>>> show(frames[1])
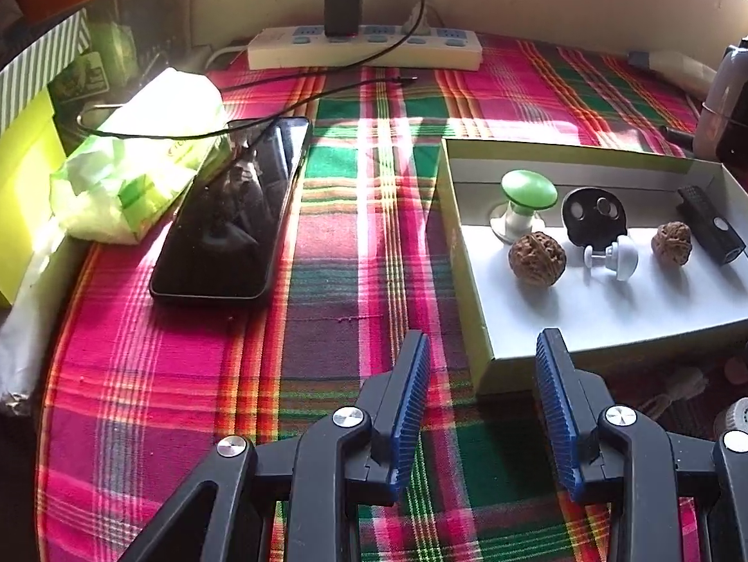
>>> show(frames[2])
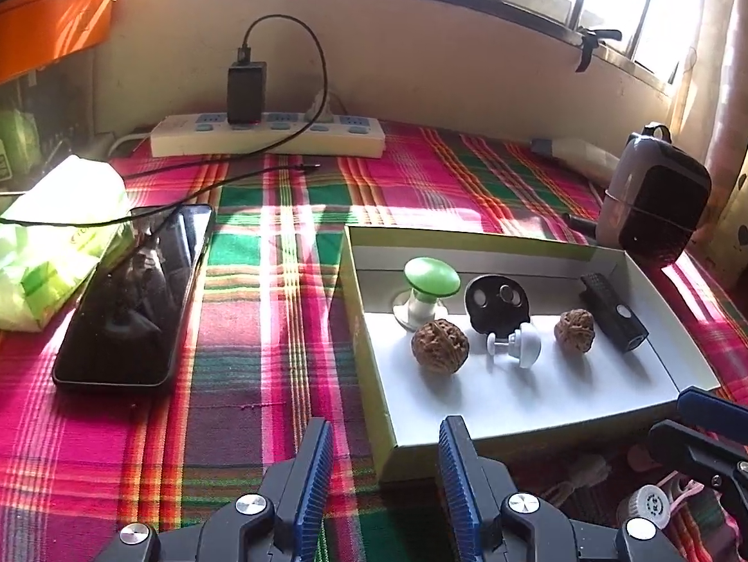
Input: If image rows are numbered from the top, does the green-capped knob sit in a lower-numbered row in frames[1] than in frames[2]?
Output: yes
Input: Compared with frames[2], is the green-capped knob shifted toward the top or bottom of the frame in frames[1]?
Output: top
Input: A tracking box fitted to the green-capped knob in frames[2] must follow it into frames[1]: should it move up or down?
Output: up
